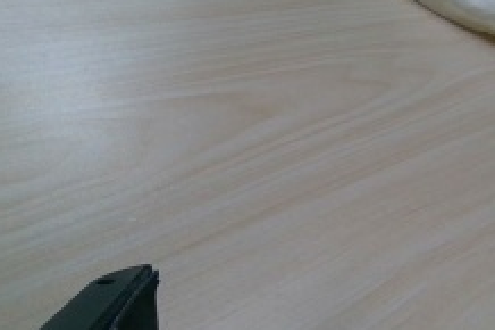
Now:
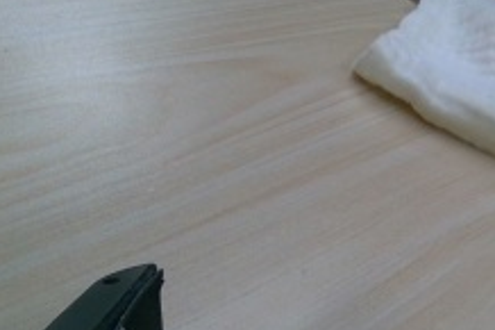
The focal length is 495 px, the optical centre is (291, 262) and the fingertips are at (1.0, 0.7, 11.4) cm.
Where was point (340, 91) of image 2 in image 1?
[316, 123]
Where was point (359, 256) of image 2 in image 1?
[332, 279]
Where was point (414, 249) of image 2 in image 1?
[385, 271]
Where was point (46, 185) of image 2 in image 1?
[31, 217]
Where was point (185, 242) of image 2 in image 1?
[164, 269]
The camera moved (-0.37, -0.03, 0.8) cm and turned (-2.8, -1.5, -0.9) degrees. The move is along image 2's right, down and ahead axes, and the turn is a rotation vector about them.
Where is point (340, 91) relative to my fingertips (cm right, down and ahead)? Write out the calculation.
Match in image 1: (316, 123)
Lens distortion: small
With the camera's turn undone = (316, 123) rotated by (2.8, 1.5, 0.9) degrees = (332, 97)
Disparity in x = 332 − 340 = -8 px, too small to triangulate
Depth by eye ≈ 21.3 cm
Right of the camera = (x − centre x) × depth / focal length = (340 − 291) × 21.3 / 495 = 2.1 cm
Down from the camera = (y − centre y) × depth / focal length = (91 − 262) × 21.3 / 495 = -7.4 cm
From the fingertips = (right, down, depth) − fingertips = (2.1, -7.4, 21.3) − (1.0, 0.7, 11.4) = (1.1, -8.1, 9.9) cm
Between the fingers? no
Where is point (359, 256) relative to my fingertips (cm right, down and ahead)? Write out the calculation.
Match in image 1: (332, 279)
Lens distortion: small
With the camera's turn undone = (332, 279) rotated by (2.8, 1.5, 0.9) degrees = (345, 256)
Disparity in x = 345 − 359 = -14 px
Pixels from centre = 345 − 291 = 54 px
Depth = (focal length × move right − pixels from centre × move ahead) / disparity = (495 × (-0.37) − 54 × 0.8) / (-14) = (-183.15 − 43.2) / (-14) = -226.35 / (-14) = 16.2 cm
Right of the camera = (x − centre x) × depth / focal length = (359 − 291) × 16.2 / 495 = 2.2 cm
Down from the camera = (y − centre y) × depth / focal length = (256 − 262) × 16.2 / 495 = -0.2 cm
From the fingertips = (right, down, depth) − fingertips = (2.2, -0.2, 16.2) − (1.0, 0.7, 11.4) = (1.2, -0.9, 4.8) cm
Between the fingers? no
